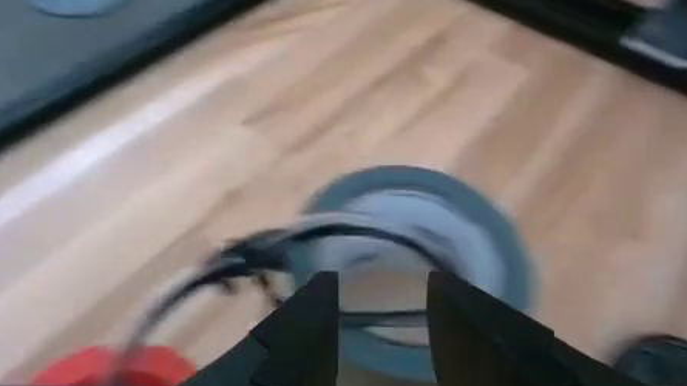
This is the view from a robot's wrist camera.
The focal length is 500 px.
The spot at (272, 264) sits 18.2 cm from the camera.
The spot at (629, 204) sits 33.8 cm from the camera.
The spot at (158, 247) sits 29.1 cm from the camera.
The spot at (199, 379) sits 6.1 cm from the camera.
